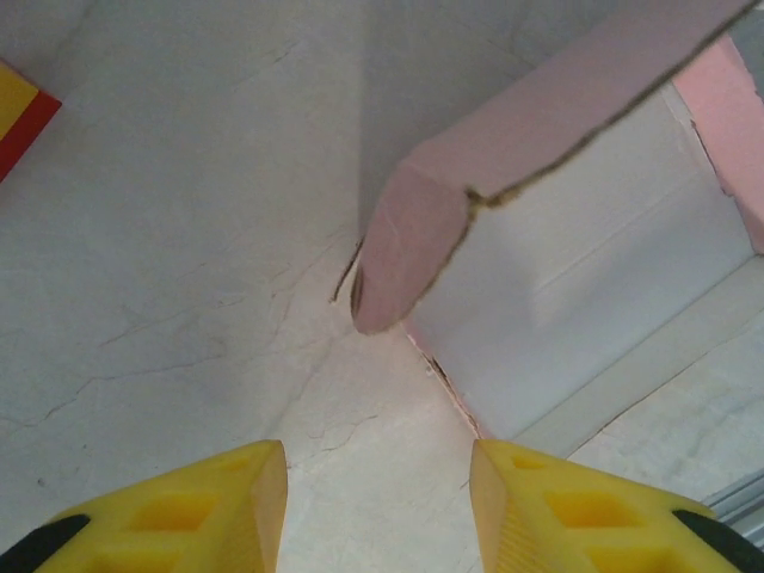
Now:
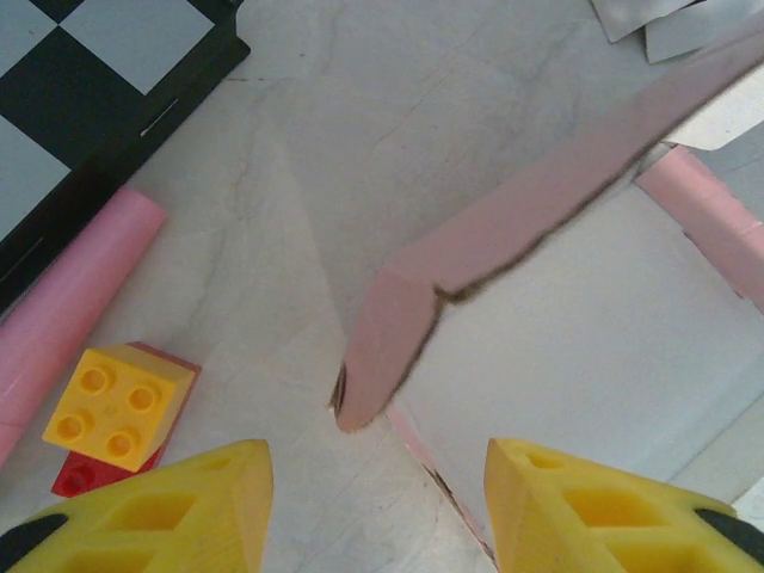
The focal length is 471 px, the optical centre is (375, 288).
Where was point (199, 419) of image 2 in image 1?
[50, 156]
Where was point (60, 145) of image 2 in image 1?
out of view
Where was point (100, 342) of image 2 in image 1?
out of view
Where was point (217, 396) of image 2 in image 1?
[74, 139]
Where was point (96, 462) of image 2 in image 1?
out of view
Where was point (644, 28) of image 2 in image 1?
out of view
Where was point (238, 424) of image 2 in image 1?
[90, 174]
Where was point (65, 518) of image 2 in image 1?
on the gripper
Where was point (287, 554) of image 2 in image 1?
[115, 317]
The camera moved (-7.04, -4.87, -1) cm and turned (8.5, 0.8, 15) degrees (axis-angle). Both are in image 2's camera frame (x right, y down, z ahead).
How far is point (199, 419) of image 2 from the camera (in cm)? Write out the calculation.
Same point in image 1: (50, 156)
Lens distortion: small
With the camera's turn undone = (50, 156) rotated by (-8.5, -0.8, -15) degrees = (32, 315)
Disparity in x = 32 - 199 = -167 px
Pixels from centre = 32 - 375 = -343 px
Depth = (focal length * move right - pixels from centre * move ahead) / disparity = (471 * (-7.04) - (-343) * (-1)) / (-167) = (-3315.84 - 343) / (-167) = -3658.84 / (-167) = 21.9 cm
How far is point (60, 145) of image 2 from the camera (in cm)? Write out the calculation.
Same point in image 1: out of view, so can't triangulate
Depth ≈ 17.3 cm
